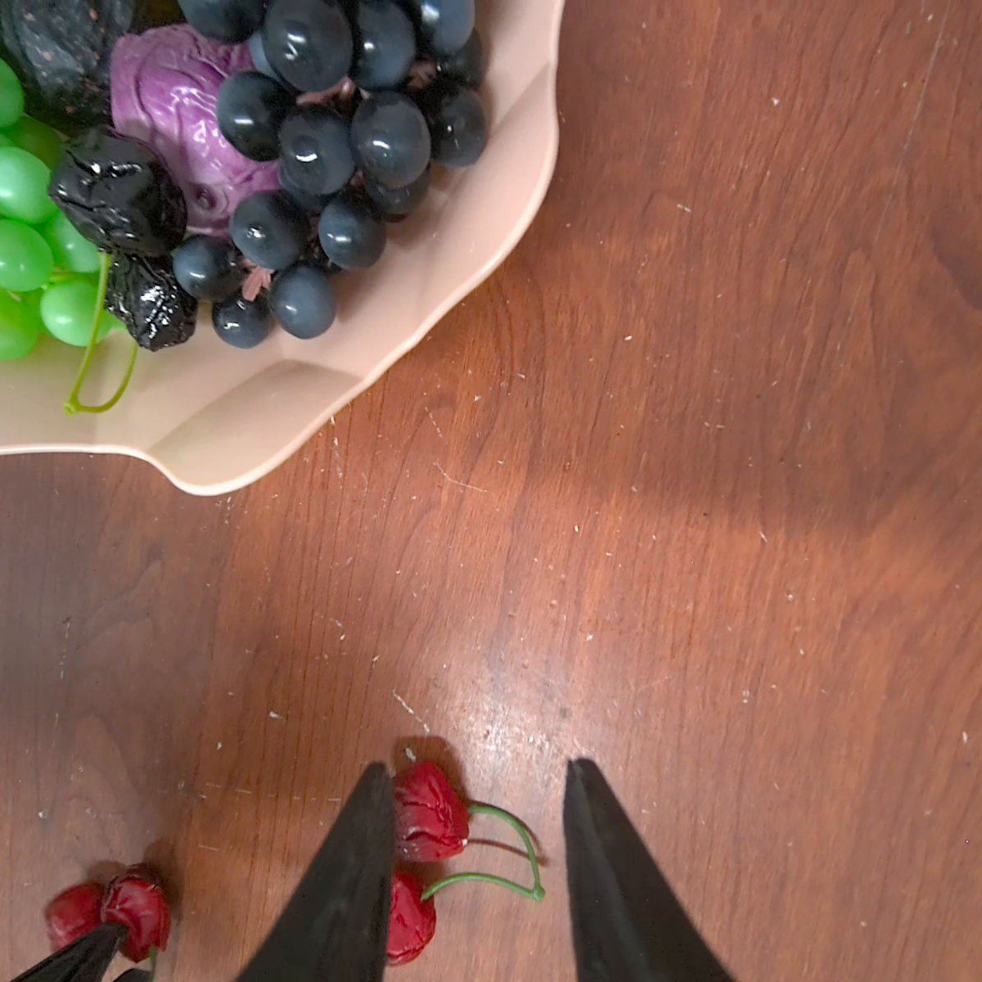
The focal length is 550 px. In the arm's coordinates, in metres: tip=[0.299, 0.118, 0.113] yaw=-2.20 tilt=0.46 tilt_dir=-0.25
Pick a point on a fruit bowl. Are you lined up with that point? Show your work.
Fruit bowl: pixel (271, 443)
Where the gripper would land: (526, 614)
Offset right in the image ≈ -0.060 m
Offset up in the image ≈ 0.057 m
Image right, in the arm's axes = (cos(yaw), sin(yaw)) = (cos(-2.20), sin(-2.20)) = (-0.589, -0.808)
Image up, in the arm's axes = (-sin(yaw), cos(yaw)) = (0.808, -0.589)
Move = offset right × image right + offset up × image up = -0.060 × (-0.589, -0.808) + 0.057 × (0.808, -0.589) = (0.081, 0.015) m
New position = tip + move = (0.299, 0.118) + (0.081, 0.015) = (0.380, 0.133) m
Length of the move = √(0.081² + 0.015²) = 0.082 m
Lined up (within 0.02 m)? 0.082 ≥ 0.02, so no
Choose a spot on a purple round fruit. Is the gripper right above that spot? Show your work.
Purple round fruit: pixel (168, 92)
Where the gripper would land: (526, 614)
Offset right in the image ≈ -0.090 m
Offset up in the image ≈ 0.146 m
Image right, in the arm's axes = (cos(yaw), sin(yaw)) = (cos(-2.20), sin(-2.20)) = (-0.589, -0.808)
Image up, in the arm's axes = (-sin(yaw), cos(yaw)) = (0.808, -0.589)
Move = offset right × image right + offset up × image up = -0.090 × (-0.589, -0.808) + 0.146 × (0.808, -0.589) = (0.171, -0.013) m
New position = tip + move = (0.299, 0.118) + (0.171, -0.013) = (0.470, 0.105) m
Length of the move = √(0.171² + (-0.013)²) = 0.171 m
Lined up (within 0.02 m)? 0.171 ≥ 0.02, so no
